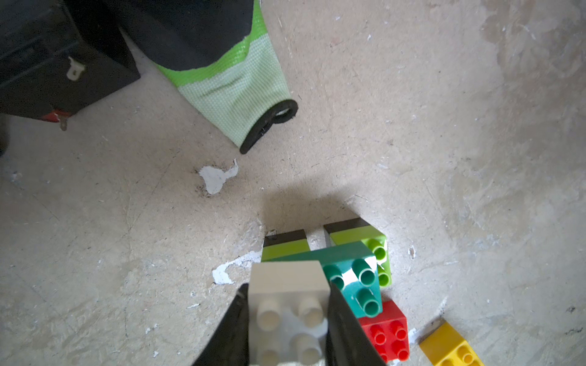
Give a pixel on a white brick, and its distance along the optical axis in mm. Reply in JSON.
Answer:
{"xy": [287, 313], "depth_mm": 80}

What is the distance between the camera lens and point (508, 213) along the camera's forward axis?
0.174 metres

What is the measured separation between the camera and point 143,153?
153 millimetres

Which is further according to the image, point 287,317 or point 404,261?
point 404,261

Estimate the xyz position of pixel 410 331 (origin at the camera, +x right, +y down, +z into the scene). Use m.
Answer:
(0.104, 0.123, 0.178)

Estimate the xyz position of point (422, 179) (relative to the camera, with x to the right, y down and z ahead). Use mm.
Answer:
(107, 0, 167)

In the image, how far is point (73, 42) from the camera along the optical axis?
3.99 inches

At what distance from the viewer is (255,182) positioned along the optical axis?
159 mm

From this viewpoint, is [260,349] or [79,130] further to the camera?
[79,130]

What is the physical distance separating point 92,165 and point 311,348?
0.604 feet

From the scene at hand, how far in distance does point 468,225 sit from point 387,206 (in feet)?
0.239

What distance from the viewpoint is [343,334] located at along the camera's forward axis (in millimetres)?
67

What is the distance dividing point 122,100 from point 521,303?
36.3 cm

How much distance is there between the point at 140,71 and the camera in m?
0.147

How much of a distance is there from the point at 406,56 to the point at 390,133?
5.6 centimetres

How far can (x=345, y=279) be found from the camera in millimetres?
109

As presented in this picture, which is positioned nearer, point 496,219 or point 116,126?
point 116,126

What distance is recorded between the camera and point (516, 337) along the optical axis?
7.27 inches
